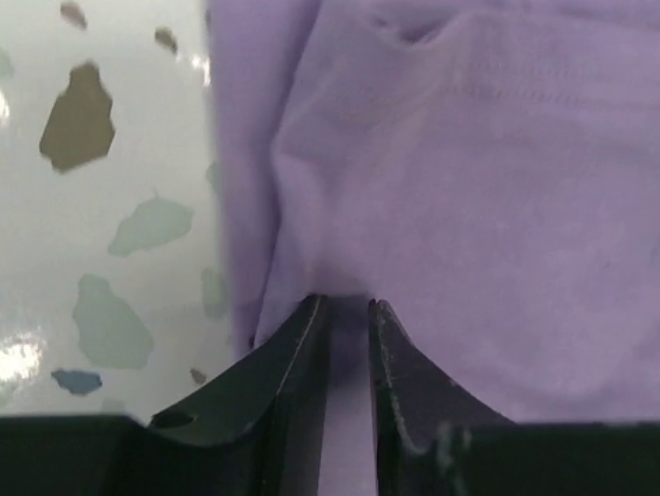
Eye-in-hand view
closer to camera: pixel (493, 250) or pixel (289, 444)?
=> Pixel (289, 444)
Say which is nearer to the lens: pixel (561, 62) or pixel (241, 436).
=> Pixel (241, 436)
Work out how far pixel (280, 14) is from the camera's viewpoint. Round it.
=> 14 cm
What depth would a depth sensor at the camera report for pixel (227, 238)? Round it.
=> 15 cm
